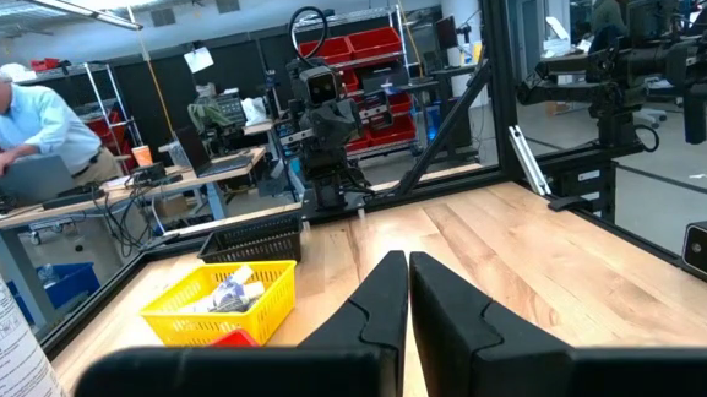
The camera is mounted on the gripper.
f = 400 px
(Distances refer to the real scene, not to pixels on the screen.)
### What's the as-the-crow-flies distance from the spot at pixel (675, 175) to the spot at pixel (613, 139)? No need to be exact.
Looks like 2.5m.

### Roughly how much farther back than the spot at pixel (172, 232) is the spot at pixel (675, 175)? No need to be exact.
Estimated 1.8m.

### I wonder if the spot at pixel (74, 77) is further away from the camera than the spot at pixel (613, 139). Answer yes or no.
Yes.

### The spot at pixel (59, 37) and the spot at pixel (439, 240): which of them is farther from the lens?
That's the spot at pixel (59, 37).

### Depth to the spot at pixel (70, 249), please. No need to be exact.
Close to 3.6m.

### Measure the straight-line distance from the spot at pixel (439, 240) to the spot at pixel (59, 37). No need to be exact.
Estimated: 4.9m.

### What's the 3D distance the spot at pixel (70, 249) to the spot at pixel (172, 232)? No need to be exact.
I'd say 3.5m.

